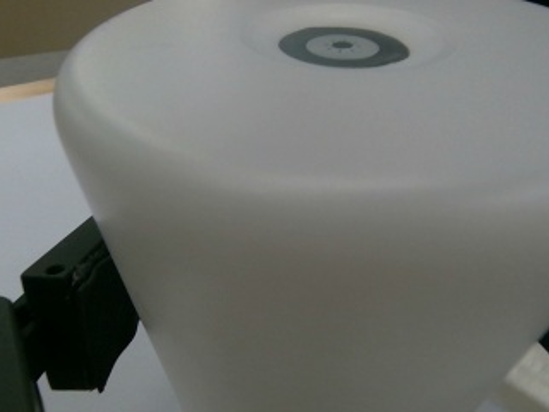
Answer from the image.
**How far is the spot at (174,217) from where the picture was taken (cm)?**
4.7 centimeters

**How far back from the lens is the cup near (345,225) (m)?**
0.043 meters

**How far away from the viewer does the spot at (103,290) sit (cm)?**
7.5 centimeters

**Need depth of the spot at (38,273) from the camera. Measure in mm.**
68 millimeters

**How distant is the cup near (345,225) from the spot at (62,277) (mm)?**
53 millimeters

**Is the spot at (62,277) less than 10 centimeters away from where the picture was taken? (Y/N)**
Y

